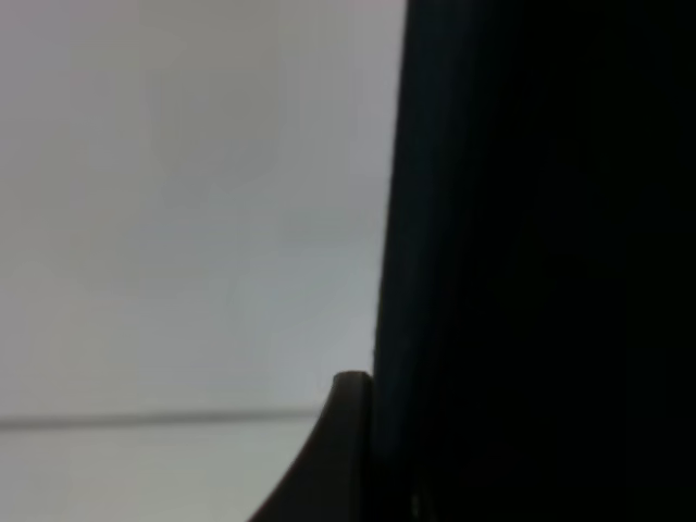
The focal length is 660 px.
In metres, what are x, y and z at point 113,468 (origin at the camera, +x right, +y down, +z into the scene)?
(-0.139, 0.126, 0.399)

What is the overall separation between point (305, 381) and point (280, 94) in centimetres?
20.3

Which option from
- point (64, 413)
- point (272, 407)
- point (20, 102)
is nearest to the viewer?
point (20, 102)

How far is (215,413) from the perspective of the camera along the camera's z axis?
1.396ft

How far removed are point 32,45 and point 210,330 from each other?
0.598 feet

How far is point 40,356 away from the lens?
34.7 cm

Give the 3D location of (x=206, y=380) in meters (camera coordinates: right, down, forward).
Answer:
(-0.087, 0.076, 0.411)

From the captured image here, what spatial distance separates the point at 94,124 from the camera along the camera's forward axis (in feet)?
1.04

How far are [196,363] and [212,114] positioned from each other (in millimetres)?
152

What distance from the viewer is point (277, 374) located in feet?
1.46

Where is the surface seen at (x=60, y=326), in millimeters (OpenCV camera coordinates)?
(-149, 36, 346)

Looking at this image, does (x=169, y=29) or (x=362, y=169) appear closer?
(x=169, y=29)

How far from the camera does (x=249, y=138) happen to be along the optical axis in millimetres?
358

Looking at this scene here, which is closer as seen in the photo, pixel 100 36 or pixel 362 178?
pixel 100 36

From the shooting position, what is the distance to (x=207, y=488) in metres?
0.45

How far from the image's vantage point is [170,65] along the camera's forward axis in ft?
1.06

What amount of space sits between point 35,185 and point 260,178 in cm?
11.4

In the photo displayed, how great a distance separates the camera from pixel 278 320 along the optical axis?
1.398ft

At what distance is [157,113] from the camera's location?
1.084 feet

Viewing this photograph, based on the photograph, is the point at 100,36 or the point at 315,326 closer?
the point at 100,36

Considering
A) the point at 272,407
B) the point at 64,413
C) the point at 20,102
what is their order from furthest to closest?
the point at 272,407 > the point at 64,413 > the point at 20,102

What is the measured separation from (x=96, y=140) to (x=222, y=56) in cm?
7.4

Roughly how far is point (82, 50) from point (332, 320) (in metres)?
0.23
